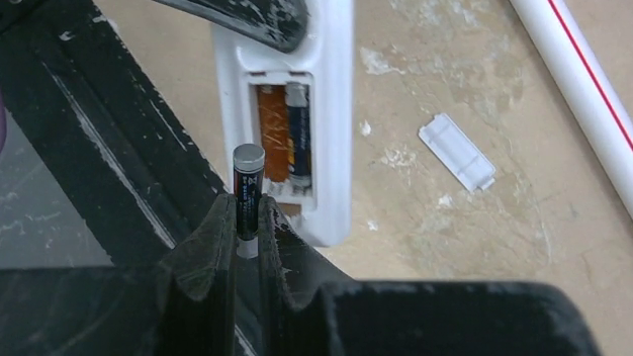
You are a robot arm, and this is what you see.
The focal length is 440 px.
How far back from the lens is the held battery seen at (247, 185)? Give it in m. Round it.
0.13 m
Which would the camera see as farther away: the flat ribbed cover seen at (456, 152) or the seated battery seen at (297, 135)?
the flat ribbed cover
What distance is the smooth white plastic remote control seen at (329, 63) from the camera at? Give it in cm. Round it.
14 cm
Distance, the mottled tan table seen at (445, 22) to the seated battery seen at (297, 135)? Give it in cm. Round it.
20 cm
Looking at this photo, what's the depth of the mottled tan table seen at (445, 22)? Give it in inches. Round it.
12 in
